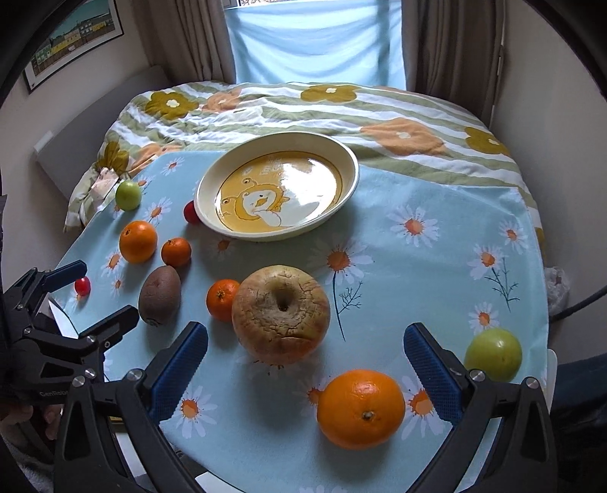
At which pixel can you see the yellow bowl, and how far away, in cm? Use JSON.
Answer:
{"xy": [351, 167], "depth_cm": 25.5}

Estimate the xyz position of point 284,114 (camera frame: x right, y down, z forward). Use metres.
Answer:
(-0.079, -0.580, 0.806)

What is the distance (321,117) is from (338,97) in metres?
0.200

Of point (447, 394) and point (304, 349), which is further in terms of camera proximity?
point (304, 349)

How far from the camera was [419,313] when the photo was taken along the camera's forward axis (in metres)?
0.189

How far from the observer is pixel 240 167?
1.037ft

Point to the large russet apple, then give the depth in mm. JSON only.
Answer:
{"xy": [281, 313], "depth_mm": 148}

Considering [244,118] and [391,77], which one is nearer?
[244,118]

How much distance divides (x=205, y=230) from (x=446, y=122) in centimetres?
97.9

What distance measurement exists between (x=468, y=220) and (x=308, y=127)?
2.191 feet

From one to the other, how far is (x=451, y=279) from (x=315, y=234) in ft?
0.497

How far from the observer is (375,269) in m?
0.218

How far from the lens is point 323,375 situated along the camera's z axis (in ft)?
0.566

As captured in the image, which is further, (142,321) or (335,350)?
(142,321)

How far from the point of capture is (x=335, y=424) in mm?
117

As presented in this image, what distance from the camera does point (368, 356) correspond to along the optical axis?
6.93 inches

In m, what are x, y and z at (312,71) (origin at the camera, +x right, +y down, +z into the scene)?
(0.056, -1.205, 1.133)

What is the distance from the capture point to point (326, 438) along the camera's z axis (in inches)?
5.62

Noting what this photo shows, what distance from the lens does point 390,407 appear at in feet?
0.381
